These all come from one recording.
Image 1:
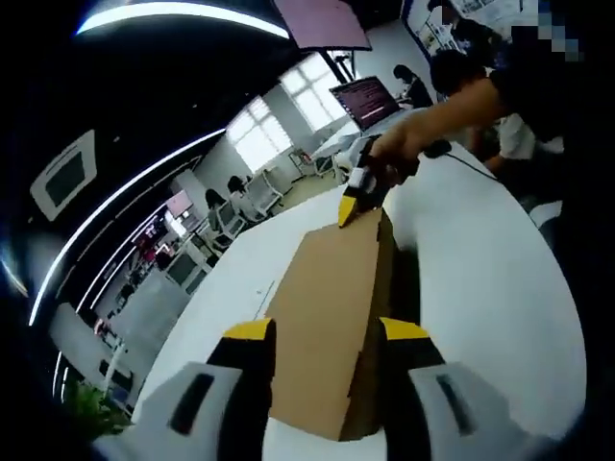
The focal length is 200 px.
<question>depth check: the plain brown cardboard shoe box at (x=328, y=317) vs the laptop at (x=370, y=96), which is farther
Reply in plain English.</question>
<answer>The farther one is the laptop.</answer>
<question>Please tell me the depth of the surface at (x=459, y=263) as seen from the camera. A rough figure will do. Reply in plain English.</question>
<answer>It's about 251 millimetres away.</answer>
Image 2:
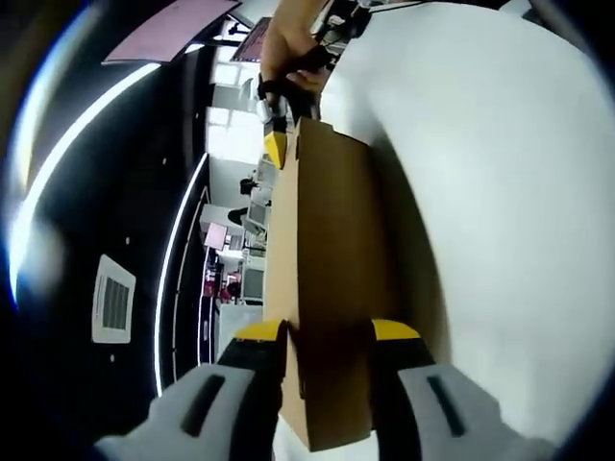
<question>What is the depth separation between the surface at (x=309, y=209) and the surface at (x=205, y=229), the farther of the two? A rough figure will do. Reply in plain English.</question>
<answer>Estimated 5408 millimetres.</answer>
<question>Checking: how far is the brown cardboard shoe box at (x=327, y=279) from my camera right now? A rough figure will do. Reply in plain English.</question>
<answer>Looks like 131 millimetres.</answer>
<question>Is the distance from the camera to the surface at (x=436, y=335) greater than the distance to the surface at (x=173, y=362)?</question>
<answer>no</answer>
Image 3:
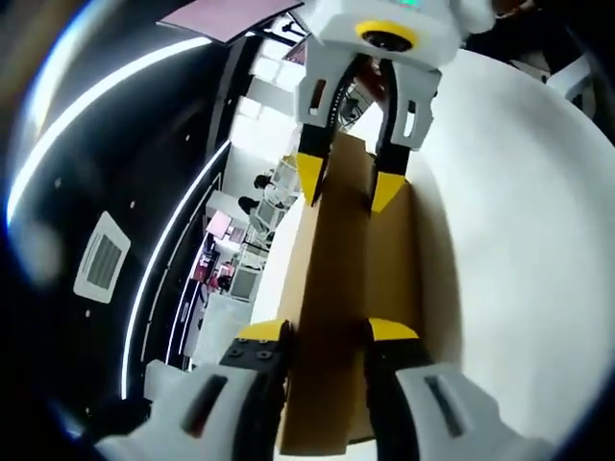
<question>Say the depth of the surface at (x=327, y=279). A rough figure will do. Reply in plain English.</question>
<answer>Roughly 128 millimetres.</answer>
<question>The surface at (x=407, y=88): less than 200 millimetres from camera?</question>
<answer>yes</answer>
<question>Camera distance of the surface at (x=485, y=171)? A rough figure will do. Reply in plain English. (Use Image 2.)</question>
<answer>Maybe 99 millimetres.</answer>
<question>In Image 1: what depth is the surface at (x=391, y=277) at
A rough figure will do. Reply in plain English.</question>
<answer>Around 252 millimetres.</answer>
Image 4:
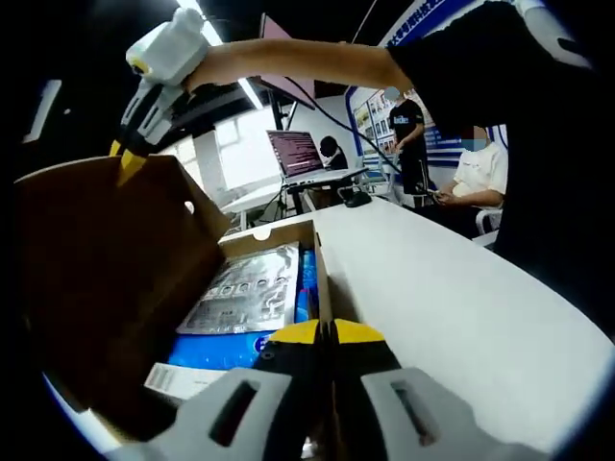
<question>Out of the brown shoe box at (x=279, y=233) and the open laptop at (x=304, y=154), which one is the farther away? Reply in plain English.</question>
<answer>The open laptop is further away.</answer>
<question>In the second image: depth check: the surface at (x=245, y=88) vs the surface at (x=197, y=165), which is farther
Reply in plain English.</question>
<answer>It's the surface at (x=197, y=165).</answer>
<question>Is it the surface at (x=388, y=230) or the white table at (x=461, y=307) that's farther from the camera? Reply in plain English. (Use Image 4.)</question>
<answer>It would be the surface at (x=388, y=230).</answer>
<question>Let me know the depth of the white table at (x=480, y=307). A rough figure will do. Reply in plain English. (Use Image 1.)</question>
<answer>It's about 183 millimetres away.</answer>
